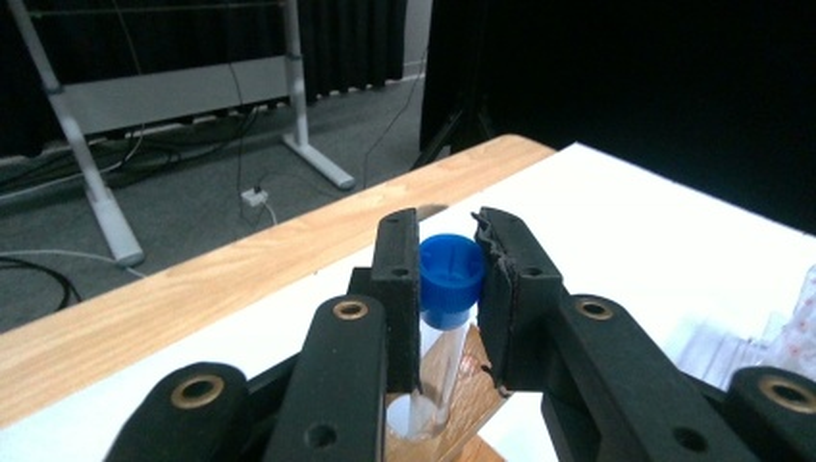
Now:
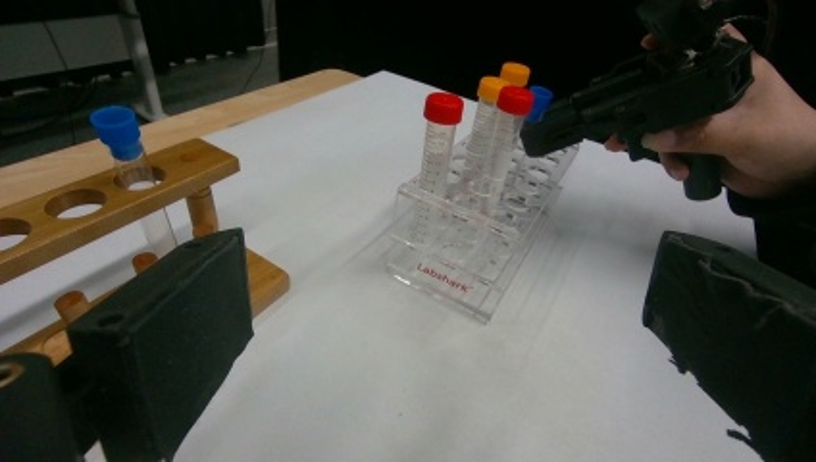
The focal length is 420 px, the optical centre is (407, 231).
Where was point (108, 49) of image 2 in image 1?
[272, 86]
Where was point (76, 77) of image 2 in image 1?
[242, 108]
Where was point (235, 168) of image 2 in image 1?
hidden
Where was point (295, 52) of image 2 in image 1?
[439, 94]
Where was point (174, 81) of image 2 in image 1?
[318, 113]
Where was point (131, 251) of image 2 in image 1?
hidden
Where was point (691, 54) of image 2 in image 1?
out of view
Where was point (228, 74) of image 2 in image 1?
[366, 106]
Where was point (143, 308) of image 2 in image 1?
on the gripper
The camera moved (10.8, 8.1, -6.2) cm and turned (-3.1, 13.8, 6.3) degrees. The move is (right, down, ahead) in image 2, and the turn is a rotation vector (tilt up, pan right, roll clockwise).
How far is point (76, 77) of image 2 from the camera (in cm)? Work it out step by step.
Match in image 1: (242, 108)
Lens distortion: small
Corrected for the turn = (242, 108) rotated by (3.1, -13.8, -6.3) degrees = (89, 91)
Shift in y = 91 - 77 = 14 px
Pixels from centre = 91 - 231 = -140 px
Depth = (focal length × move down - pixels from centre × move ahead) / shift = (420 × 8.1 - (-140) × (-6.2)) / 14 = (3402 - 868) / 14 = 2534 / 14 = 181.0 cm
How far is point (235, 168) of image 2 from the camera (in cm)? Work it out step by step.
Match in image 1: hidden, so can't triangulate
Depth by eye ≈ 23.4 cm
